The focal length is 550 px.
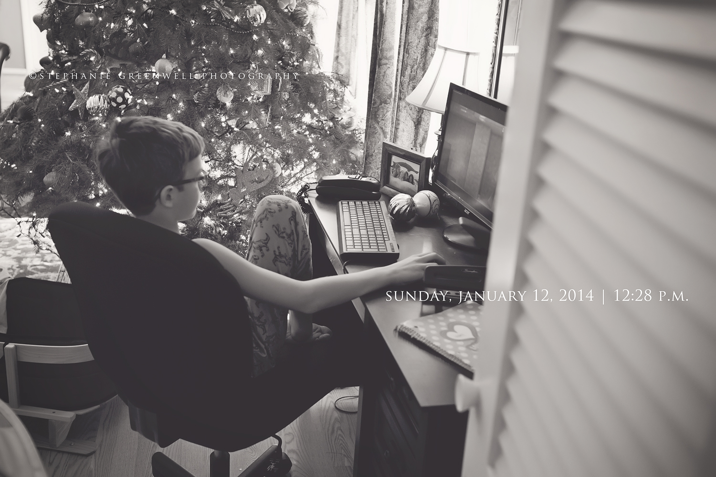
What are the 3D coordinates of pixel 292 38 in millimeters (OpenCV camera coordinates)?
(-306, -939, 2574)

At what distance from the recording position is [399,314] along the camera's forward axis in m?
1.18

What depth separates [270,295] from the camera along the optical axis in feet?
3.92

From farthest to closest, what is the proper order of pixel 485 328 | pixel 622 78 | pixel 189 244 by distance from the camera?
pixel 189 244
pixel 485 328
pixel 622 78

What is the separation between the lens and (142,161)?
1.14 m

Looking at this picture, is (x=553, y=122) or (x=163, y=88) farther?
(x=163, y=88)

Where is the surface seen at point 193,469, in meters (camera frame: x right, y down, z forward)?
(-0.53, 0.73, 1.74)

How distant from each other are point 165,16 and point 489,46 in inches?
54.7

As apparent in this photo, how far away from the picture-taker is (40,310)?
5.81ft

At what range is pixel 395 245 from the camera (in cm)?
147

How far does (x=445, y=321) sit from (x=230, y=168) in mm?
1787

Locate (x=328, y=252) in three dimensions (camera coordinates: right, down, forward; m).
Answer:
(-0.10, 0.04, 1.75)

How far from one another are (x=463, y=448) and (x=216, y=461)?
2.45 ft

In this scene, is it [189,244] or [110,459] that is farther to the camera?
[110,459]

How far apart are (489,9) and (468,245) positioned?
1.28m

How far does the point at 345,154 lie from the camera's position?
9.33 ft

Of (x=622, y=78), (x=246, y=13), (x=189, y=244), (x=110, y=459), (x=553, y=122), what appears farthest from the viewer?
(x=246, y=13)

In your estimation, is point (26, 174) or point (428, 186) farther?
point (26, 174)

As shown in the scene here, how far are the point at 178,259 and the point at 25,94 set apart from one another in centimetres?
210

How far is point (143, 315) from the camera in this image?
40.8 inches

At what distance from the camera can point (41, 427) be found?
1859mm

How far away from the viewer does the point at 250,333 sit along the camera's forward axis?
107 centimetres

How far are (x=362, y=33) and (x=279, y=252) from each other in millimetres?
2184
